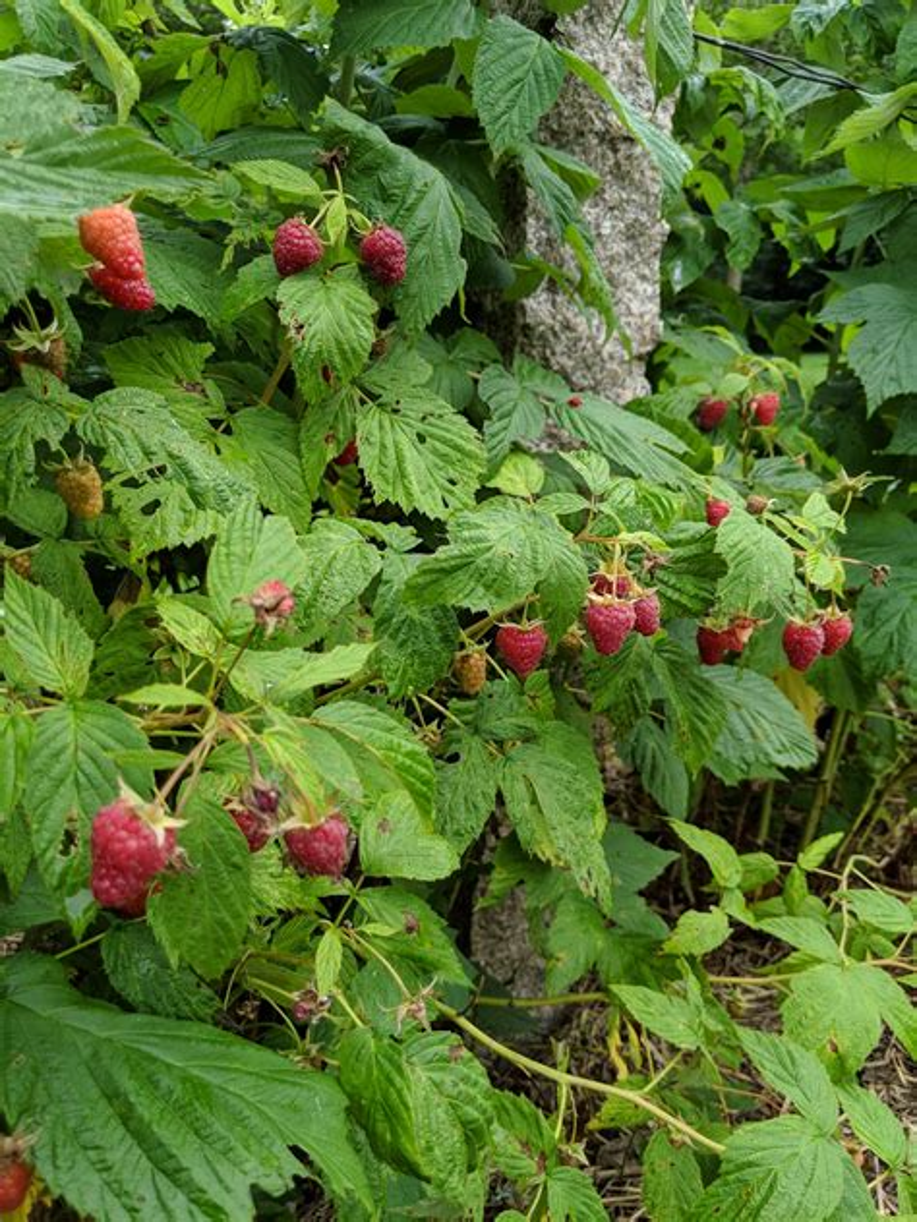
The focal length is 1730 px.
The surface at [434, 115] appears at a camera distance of 65.2cm.
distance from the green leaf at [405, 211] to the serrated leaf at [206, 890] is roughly 26.3cm
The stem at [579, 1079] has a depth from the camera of 57.4cm.
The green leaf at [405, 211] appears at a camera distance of 56.3cm.
